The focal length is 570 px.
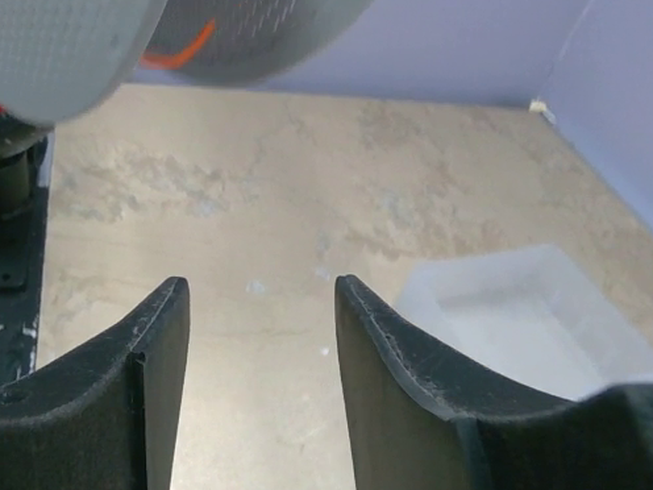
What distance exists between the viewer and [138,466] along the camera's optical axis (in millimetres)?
88

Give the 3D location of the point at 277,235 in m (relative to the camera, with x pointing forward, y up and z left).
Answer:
(0.564, 0.010, 0.050)

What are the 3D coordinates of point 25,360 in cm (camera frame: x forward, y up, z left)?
(39.7, -8.4, 21.9)

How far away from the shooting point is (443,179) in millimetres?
713

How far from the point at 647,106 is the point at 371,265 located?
0.49 meters

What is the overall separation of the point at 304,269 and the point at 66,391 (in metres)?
0.47

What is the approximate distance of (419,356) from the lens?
0.302 ft

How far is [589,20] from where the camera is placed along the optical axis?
2.870 feet

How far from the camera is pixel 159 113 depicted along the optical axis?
658 millimetres

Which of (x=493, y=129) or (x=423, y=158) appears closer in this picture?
(x=423, y=158)

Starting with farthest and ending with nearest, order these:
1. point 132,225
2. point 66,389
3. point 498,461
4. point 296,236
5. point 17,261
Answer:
point 296,236, point 132,225, point 17,261, point 66,389, point 498,461

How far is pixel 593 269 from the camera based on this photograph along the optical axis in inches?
26.15

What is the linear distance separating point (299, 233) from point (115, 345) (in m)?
0.48

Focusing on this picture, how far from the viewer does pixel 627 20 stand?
81.7 cm

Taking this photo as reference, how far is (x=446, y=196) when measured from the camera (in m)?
0.69

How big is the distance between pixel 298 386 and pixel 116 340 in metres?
0.37

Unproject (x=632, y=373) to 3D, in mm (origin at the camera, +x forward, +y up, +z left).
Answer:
(519, -109, -260)

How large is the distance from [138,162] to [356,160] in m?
0.26

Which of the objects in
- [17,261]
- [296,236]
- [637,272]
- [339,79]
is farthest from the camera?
[339,79]

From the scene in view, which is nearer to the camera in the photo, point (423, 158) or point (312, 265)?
point (312, 265)

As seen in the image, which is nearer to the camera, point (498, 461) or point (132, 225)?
point (498, 461)

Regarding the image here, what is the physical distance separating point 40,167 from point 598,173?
2.366 feet

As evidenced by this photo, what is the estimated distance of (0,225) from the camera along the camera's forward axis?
464 mm
